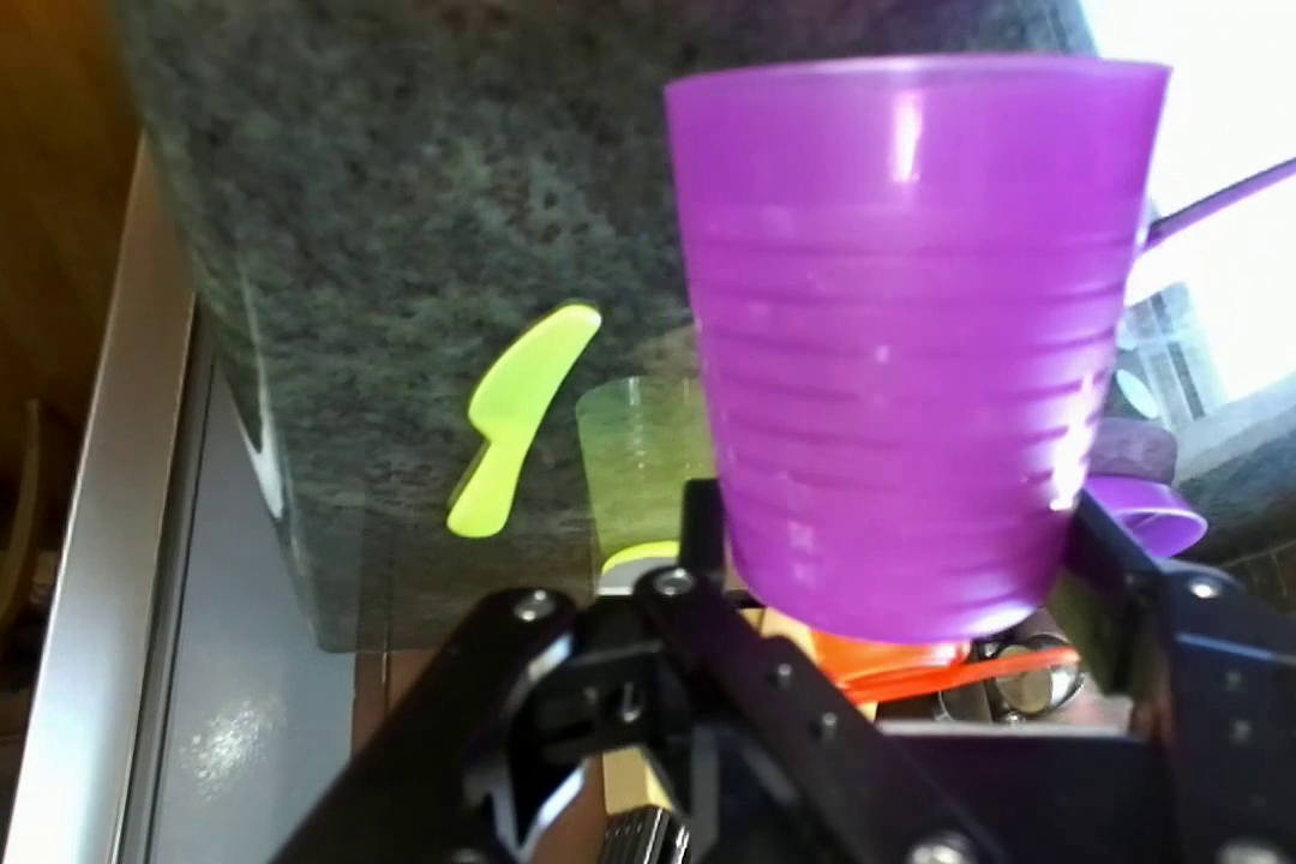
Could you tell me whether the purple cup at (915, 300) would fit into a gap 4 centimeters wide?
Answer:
no
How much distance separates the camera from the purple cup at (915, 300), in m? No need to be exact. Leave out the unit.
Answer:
0.11
